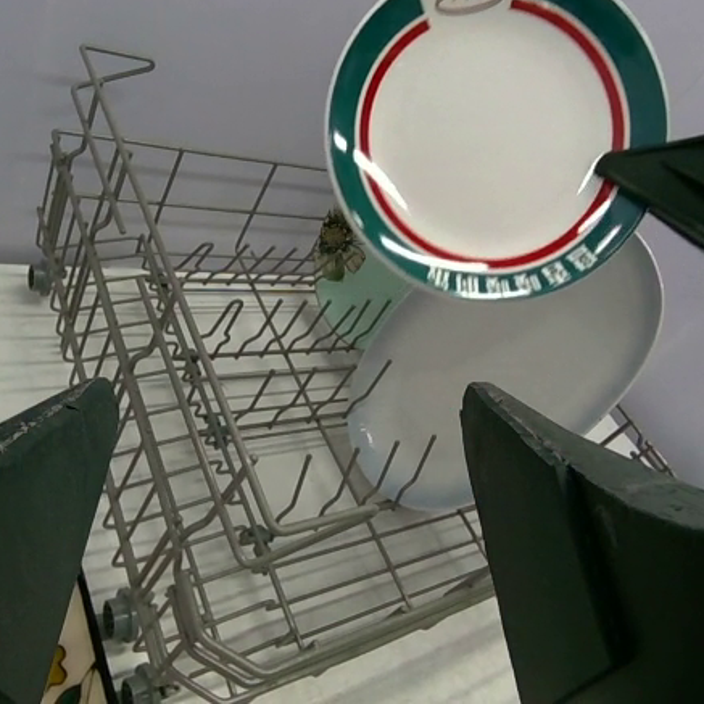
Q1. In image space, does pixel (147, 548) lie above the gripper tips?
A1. No

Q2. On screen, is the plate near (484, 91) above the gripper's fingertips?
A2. Yes

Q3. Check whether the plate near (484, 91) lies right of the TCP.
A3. Yes

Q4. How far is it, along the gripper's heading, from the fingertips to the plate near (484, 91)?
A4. 27.3 centimeters

